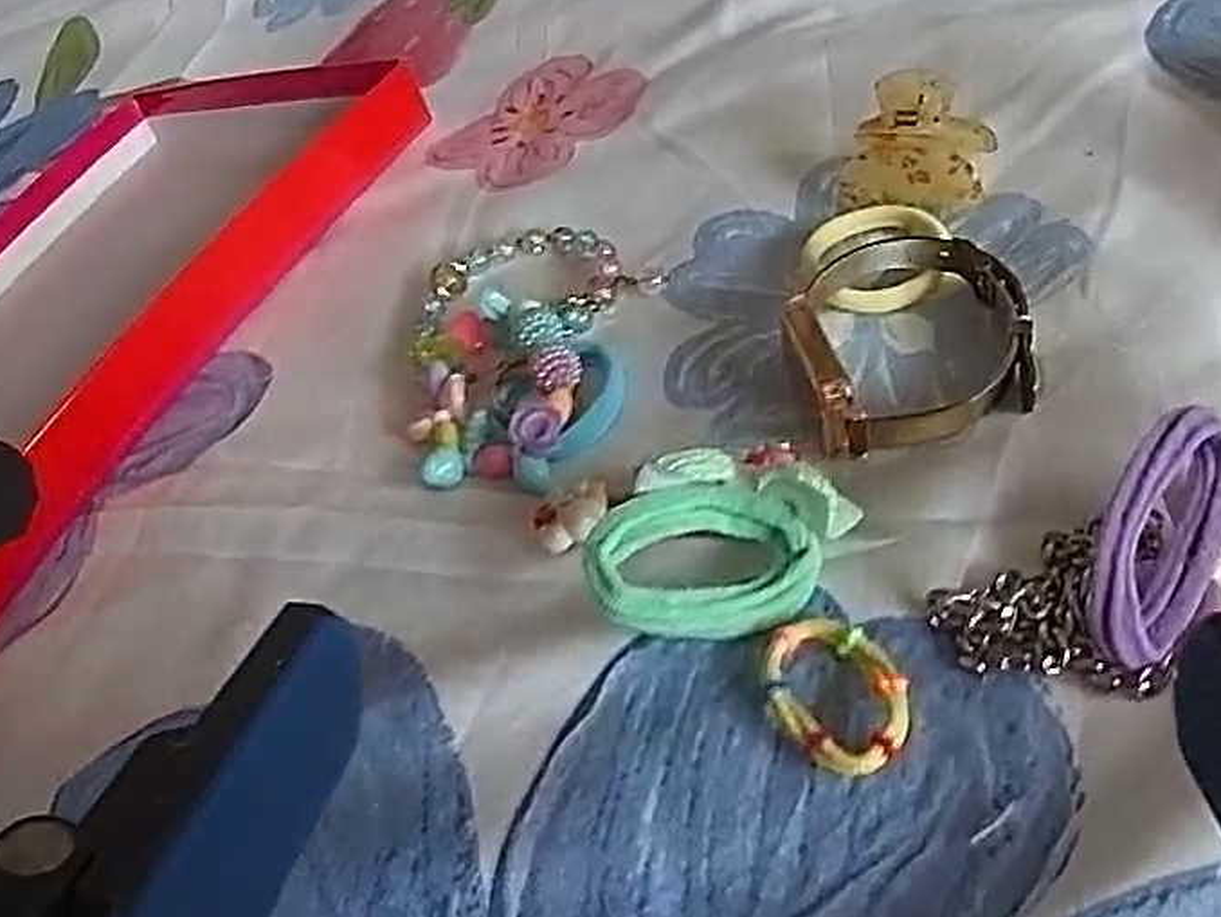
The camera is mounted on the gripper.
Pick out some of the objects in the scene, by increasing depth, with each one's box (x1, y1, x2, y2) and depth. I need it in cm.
colorful braided ring: [762, 618, 911, 778]; 19.7 cm
mint green hair tie: [582, 479, 837, 641]; 22.0 cm
gold wristwatch: [782, 232, 1039, 458]; 24.9 cm
yellow hair claw clip: [836, 68, 999, 218]; 30.2 cm

